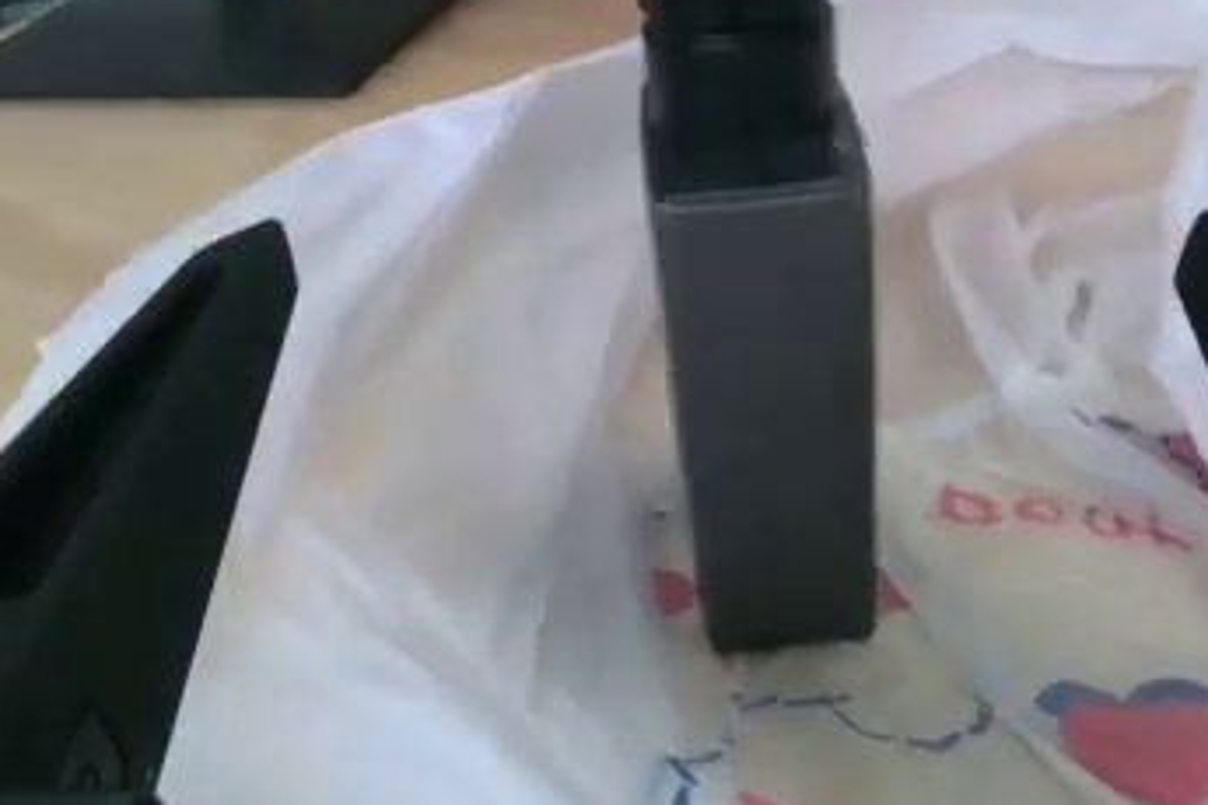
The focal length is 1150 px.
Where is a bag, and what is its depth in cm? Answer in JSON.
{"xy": [1129, 68], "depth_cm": 29.5}
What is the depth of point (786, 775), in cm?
20.8
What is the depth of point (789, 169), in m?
0.177
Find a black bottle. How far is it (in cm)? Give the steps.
Pixel: (754, 159)
Opposite edges: (660, 269), (869, 246)
Size in pixels = √((869 - 660)² + (269 - 246)²) = 210 px
Physical size ≈ 3.3 cm
Depth = focal length · physical size / size in pixels = 1150 · 3.3 / 210 = 18.1 cm
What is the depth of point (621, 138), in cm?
26.6
